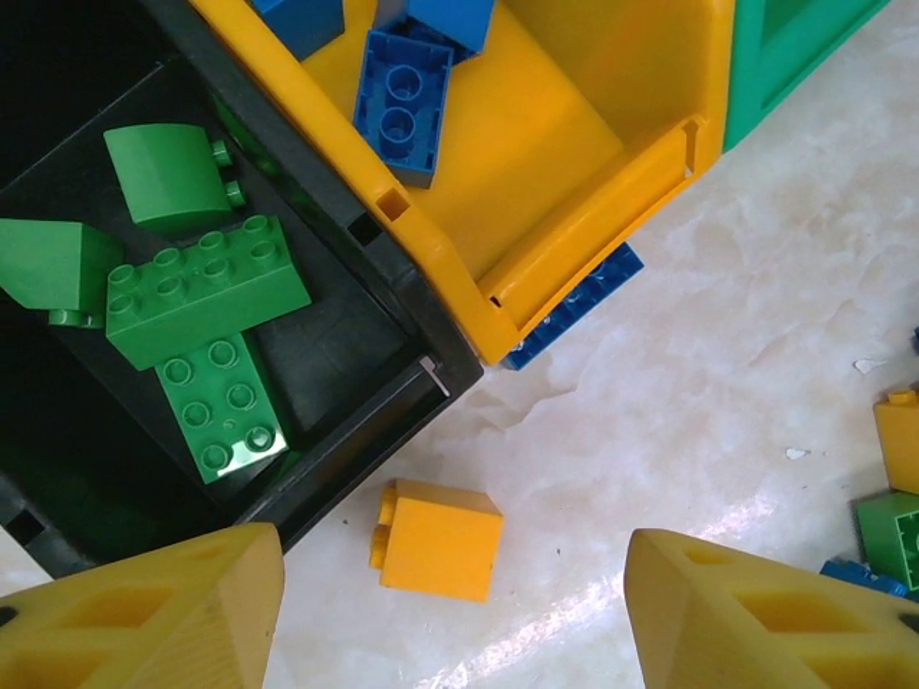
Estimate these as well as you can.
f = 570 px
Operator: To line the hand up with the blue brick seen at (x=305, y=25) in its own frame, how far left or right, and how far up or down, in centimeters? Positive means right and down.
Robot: (-5.4, -8.8)
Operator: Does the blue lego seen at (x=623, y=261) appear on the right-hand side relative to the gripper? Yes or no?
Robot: yes
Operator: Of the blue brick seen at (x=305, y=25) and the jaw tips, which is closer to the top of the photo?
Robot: the blue brick seen at (x=305, y=25)
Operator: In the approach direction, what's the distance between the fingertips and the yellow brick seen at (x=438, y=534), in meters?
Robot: 0.079
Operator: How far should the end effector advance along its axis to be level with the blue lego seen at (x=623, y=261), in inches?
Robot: 5.5
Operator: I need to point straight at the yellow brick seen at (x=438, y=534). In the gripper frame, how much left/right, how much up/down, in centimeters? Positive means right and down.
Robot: (-0.5, 7.2)
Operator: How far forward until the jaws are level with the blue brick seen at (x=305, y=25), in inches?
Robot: 6.4
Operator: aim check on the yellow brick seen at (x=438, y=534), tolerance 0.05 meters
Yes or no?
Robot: no
